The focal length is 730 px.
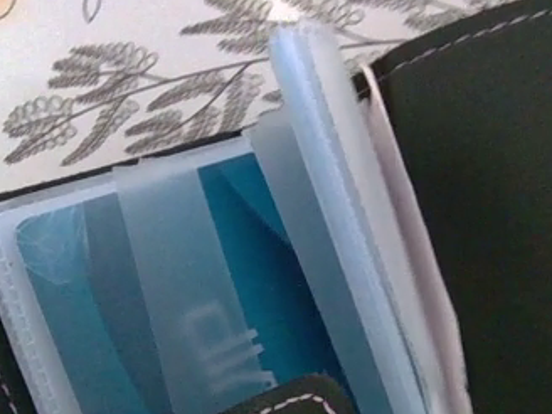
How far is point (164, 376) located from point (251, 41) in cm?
6.9

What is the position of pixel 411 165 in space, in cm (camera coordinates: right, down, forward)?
(2.4, -0.7, 12.5)

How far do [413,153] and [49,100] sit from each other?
0.070 metres

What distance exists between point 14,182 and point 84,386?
5.0 centimetres

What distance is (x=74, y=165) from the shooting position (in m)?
0.142

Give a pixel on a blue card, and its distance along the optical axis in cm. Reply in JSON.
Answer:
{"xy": [197, 327], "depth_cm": 11.4}

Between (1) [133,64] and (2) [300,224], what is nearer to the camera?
(2) [300,224]

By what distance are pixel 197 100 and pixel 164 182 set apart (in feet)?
0.109

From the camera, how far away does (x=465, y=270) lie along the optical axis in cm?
11.8

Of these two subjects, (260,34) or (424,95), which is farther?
(260,34)

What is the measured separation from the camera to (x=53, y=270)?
10.9 cm

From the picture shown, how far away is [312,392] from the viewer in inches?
3.82

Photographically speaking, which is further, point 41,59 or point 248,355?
point 41,59

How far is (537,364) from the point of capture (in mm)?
112

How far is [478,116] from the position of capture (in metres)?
0.119

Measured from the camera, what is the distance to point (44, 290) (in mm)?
108

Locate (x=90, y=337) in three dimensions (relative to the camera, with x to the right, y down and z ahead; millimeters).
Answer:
(-27, 19, 109)

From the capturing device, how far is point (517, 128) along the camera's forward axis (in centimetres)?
11.5
